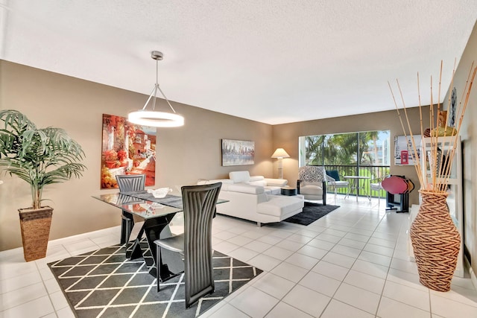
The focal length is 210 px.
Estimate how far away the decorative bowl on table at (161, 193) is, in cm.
273.2
